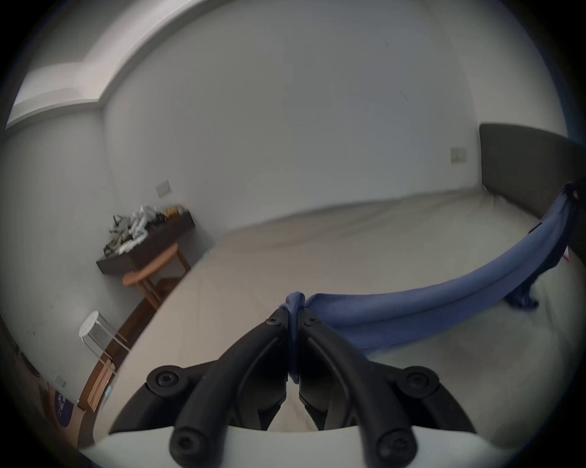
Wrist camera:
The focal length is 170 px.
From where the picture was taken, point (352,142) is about 0.86 m away.
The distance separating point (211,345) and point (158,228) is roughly 0.91 m.
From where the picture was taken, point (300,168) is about 0.97 m away.
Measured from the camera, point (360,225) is 0.77 m away.
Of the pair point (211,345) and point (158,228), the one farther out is point (158,228).
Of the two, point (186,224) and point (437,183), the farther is point (186,224).
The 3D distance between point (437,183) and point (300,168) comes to 0.94 m.
